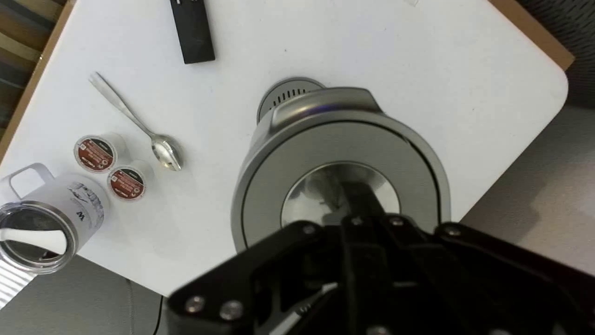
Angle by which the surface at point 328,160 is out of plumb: 89°
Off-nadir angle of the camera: 20°
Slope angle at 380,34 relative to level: 0°
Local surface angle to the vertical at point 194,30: 88°
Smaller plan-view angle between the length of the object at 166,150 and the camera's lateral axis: 53°
